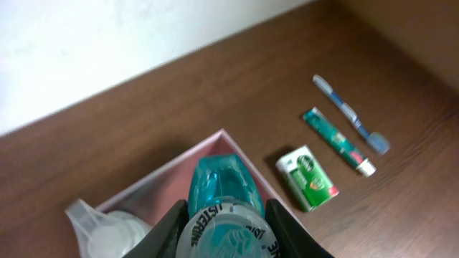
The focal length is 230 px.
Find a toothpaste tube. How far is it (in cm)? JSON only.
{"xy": [314, 118], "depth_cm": 42.4}
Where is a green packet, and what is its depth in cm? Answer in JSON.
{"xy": [313, 187], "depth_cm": 34.6}
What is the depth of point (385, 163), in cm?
40.9
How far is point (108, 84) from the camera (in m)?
0.42
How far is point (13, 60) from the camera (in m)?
0.29
